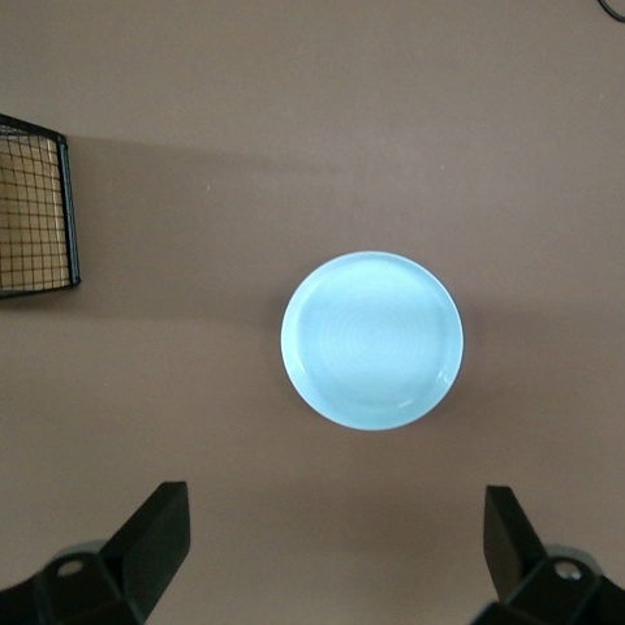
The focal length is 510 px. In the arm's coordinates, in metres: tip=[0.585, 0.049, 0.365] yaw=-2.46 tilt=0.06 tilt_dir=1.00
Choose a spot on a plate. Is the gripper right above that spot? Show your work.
Plate: at (370, 335)
Going straight down, the gripper lands at: (382, 324)
Gap right in the picture ~ -0.012 m
Gap up in the picture ~ -0.012 m
Picture right, in the arm's axes = (cos(yaw), sin(yaw)) = (cos(-2.46), sin(-2.46)) = (-0.777, -0.630)
Picture up, in the arm's axes = (-sin(yaw), cos(yaw)) = (0.630, -0.777)
Move = gap right * picture right + gap up * picture up = -0.012 * (-0.777, -0.630) + (-0.012) * (0.630, -0.777) = (0.002, 0.017) m
Goal = tip + move = (0.585, 0.049) + (0.002, 0.017) = (0.587, 0.066) m
Distance to move = sqrt(0.002**2 + 0.017**2) = 0.017 m
Lined up (within 0.02 m)? 0.017 < 0.02, so yes
